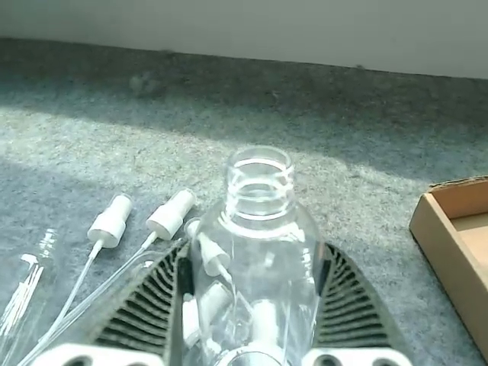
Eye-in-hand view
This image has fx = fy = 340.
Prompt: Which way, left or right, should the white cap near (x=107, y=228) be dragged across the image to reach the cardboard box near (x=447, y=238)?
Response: right

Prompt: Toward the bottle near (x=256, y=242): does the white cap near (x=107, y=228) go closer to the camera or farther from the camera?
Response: closer

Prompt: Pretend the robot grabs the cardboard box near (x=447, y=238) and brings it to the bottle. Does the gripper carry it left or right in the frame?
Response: left

